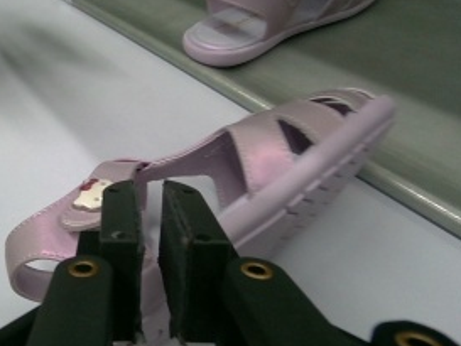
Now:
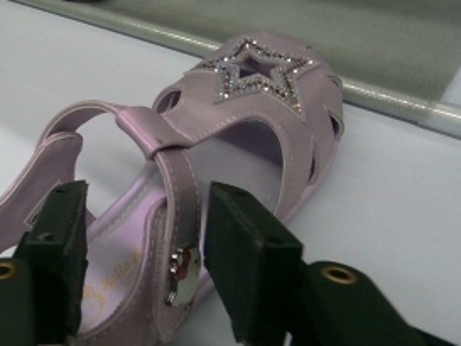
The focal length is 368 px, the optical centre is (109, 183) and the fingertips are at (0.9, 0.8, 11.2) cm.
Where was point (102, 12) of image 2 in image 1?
[228, 82]
